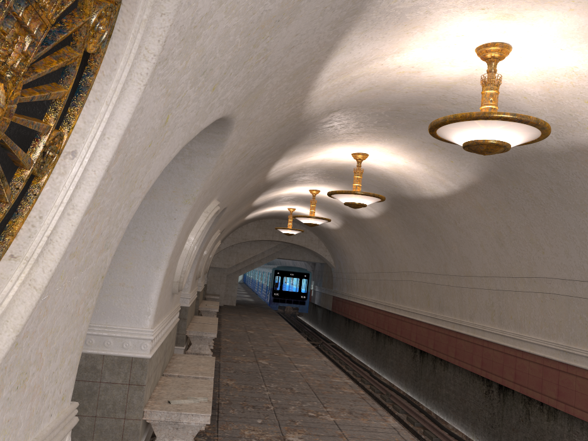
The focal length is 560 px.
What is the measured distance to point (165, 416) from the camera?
16.6 feet

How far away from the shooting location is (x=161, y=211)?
192 inches

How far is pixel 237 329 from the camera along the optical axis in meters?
16.4

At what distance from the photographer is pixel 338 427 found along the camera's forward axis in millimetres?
6997

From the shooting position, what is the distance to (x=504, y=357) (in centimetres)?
976

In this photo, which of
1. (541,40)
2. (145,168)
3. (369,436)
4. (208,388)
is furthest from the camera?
(369,436)

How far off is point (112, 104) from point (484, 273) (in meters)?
10.0

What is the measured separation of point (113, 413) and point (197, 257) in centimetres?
611

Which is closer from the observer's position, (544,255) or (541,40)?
(541,40)

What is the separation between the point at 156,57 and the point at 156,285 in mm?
3992

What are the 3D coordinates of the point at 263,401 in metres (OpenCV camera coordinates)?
(-0.43, 2.57, 7.94)

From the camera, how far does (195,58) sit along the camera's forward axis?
202cm

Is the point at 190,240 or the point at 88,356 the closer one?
the point at 88,356

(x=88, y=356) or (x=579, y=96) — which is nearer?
(x=88, y=356)

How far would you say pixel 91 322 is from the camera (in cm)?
498

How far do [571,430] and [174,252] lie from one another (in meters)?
6.26

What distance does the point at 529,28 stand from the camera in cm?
451

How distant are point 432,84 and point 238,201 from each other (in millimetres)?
5696

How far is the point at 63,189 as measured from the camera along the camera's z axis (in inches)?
50.0

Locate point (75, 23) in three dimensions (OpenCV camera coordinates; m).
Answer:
(-0.40, -0.36, 1.02)

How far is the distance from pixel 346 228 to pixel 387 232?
3.64 meters

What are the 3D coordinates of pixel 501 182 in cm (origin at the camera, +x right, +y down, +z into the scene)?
(302, -56, 816)

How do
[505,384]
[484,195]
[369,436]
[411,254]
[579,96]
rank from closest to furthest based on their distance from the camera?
[579,96] → [369,436] → [484,195] → [505,384] → [411,254]
